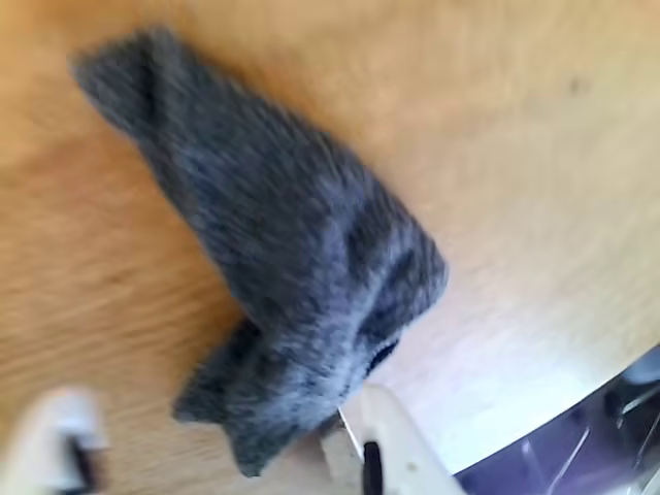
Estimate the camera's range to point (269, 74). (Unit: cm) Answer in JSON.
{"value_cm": 8.4}

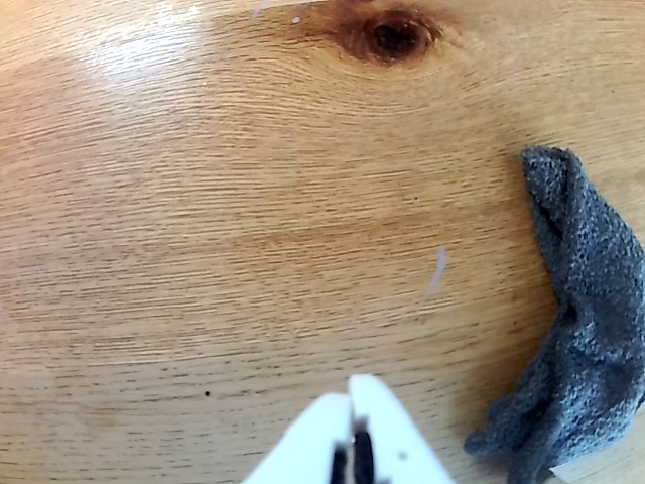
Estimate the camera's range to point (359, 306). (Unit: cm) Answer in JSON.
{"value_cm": 9.6}

